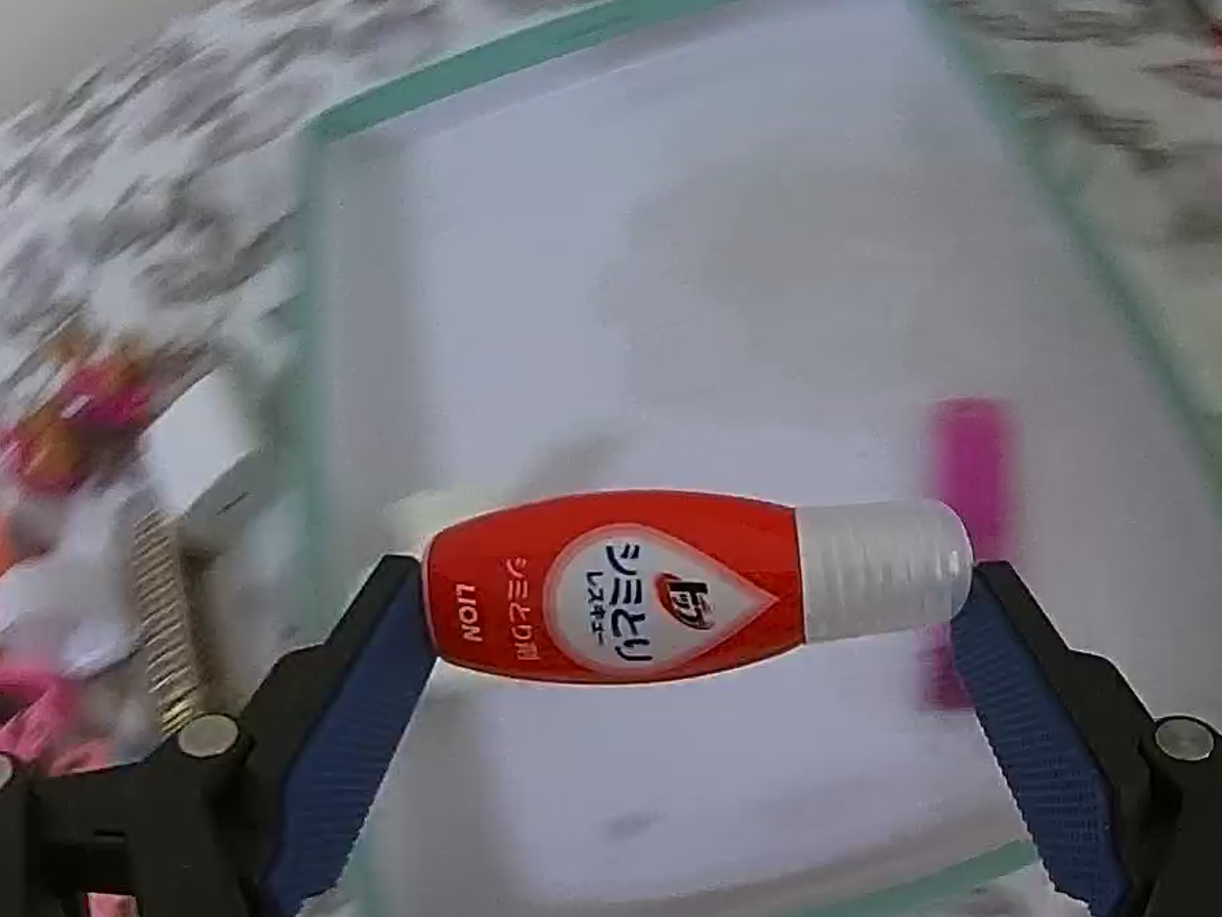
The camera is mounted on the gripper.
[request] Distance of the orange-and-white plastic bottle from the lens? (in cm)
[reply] 10.6
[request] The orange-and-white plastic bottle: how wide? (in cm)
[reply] 2.5
